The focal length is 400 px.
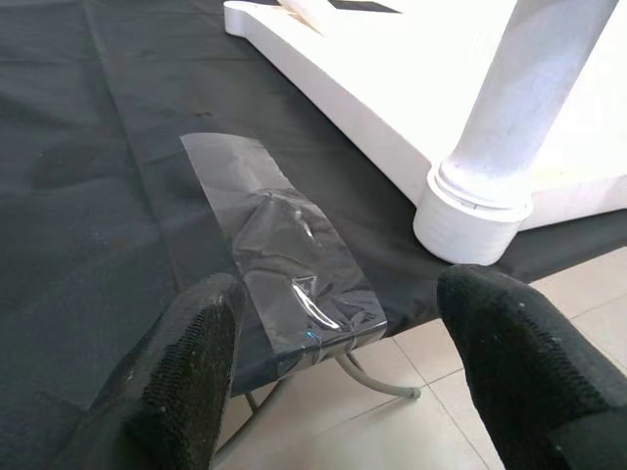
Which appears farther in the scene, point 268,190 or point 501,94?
point 268,190

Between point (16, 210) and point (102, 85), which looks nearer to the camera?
point (16, 210)

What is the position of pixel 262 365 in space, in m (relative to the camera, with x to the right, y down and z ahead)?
(-0.020, 0.050, 0.153)

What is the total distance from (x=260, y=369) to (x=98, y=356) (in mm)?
59

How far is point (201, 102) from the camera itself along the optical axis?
12.56 inches

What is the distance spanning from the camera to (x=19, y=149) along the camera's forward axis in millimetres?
239

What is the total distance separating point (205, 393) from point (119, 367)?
0.016m

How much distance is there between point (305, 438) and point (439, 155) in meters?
0.743

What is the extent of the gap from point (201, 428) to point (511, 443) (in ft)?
0.180

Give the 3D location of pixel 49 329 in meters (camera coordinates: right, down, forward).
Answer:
(-0.100, 0.036, 0.151)

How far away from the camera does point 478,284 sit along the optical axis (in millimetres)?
86

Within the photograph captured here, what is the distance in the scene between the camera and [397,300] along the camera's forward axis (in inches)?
7.33

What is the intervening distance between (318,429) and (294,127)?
707 mm

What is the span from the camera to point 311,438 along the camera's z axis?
80.7cm

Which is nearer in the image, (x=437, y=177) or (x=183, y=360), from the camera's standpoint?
(x=183, y=360)

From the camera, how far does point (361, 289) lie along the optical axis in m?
0.187

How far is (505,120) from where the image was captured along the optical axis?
0.175 meters

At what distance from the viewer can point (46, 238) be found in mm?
186

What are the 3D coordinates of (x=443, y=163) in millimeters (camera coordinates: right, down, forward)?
(70, -39, 214)

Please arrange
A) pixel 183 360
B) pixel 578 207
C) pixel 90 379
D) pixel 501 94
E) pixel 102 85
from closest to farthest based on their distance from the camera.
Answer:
1. pixel 183 360
2. pixel 90 379
3. pixel 501 94
4. pixel 578 207
5. pixel 102 85

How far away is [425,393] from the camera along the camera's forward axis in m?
0.902

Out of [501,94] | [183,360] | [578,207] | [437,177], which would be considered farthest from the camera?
[578,207]

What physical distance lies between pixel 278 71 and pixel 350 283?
0.286 metres
